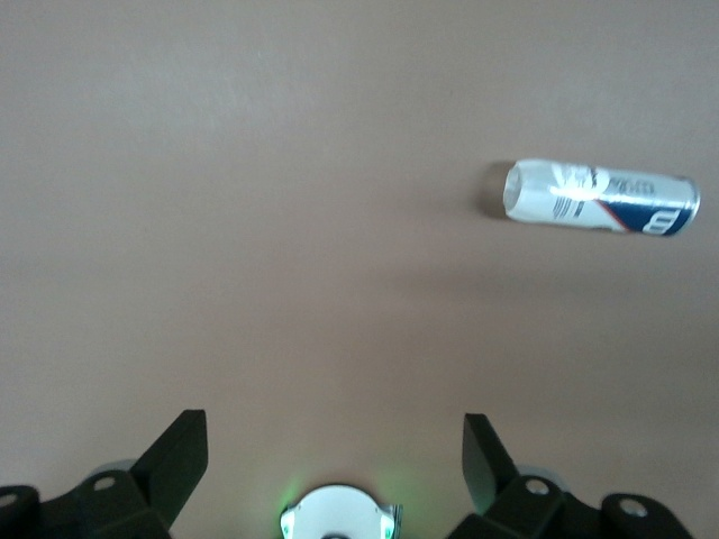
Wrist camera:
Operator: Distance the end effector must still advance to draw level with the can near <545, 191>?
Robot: 35.9 cm.
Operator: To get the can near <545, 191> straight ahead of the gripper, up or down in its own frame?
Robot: Up.
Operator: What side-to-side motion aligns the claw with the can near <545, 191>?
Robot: Right: 22.4 cm.
